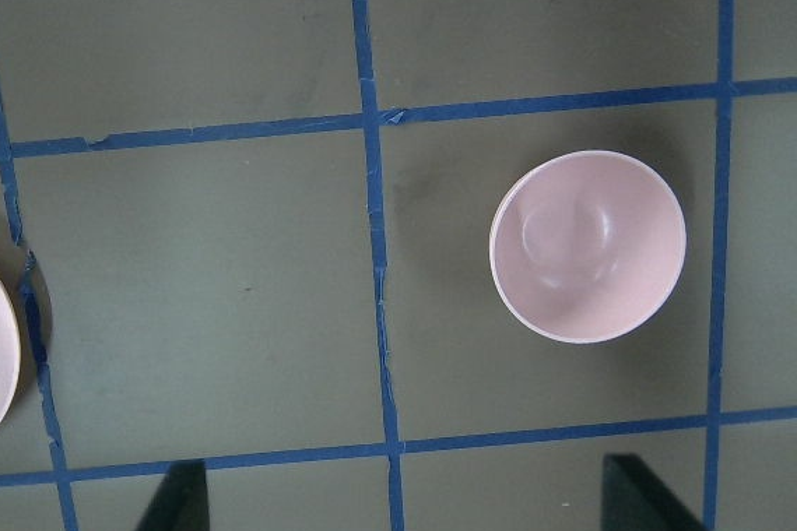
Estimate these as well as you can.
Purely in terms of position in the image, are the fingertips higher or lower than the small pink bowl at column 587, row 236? Lower
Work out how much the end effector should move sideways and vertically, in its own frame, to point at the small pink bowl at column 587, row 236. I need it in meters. Right: 0.143 meters and up: 0.031 meters
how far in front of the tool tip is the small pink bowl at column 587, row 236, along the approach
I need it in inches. 11.0 inches
